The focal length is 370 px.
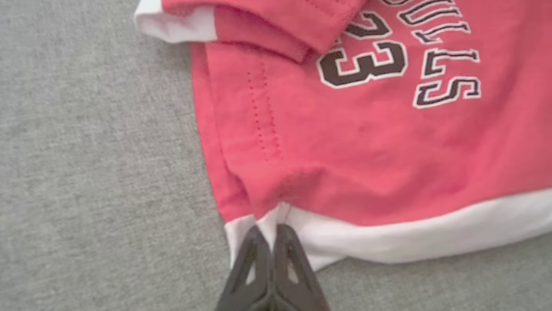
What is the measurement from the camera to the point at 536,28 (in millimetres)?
161

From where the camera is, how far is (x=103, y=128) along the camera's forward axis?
11.5 centimetres

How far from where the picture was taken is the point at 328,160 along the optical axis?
0.12 m

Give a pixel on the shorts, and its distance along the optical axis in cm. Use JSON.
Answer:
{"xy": [429, 127], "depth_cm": 12.8}

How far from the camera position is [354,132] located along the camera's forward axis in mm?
120

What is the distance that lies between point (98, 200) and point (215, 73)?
0.05 m

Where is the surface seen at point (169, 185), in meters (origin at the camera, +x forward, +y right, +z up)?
(0.109, -0.031, -0.009)

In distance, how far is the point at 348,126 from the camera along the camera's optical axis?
121 mm

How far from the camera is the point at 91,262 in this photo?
92 mm

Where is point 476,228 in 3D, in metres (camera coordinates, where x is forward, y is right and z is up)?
(0.114, 0.063, -0.023)

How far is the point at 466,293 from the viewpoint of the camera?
0.11m

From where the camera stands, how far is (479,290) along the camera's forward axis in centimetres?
11.4

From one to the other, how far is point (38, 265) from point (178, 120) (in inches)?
2.32

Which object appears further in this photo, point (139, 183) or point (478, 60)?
point (478, 60)

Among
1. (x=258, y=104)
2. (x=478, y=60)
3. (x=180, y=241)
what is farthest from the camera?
(x=478, y=60)

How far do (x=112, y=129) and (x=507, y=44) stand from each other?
0.15 metres

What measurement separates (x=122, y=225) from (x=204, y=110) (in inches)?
1.79

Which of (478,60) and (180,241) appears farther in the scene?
(478,60)
